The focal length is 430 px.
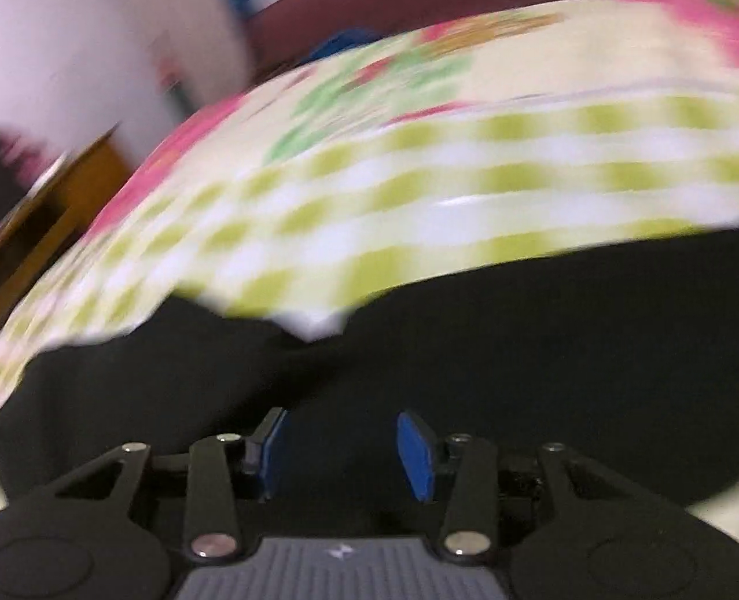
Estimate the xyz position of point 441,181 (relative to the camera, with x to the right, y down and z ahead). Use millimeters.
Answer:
(64, -104, 371)

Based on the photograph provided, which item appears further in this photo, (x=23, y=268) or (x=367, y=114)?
(x=23, y=268)

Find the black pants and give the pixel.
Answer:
(520,345)

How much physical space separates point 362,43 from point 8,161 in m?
1.567

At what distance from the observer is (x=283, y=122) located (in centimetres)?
72.7

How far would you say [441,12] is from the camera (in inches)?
61.89

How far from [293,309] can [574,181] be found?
25.2 cm

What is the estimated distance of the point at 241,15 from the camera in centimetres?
189.3

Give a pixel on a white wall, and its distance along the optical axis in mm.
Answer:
(28, 44), 1342 mm

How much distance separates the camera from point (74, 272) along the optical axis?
2.244ft

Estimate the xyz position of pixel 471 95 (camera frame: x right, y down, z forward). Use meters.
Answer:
(0.131, -0.258, 0.494)

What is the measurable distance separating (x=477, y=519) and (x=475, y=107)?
495 mm

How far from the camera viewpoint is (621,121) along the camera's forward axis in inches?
14.01

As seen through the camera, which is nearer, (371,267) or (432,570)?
(432,570)

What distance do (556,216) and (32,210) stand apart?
5.065 ft

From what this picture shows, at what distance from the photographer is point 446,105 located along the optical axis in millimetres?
493

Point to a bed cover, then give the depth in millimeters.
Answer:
(404, 171), 406 millimeters

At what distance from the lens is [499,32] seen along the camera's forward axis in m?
0.669

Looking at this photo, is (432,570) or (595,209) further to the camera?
(595,209)

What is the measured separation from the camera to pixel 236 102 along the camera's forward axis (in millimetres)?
1119
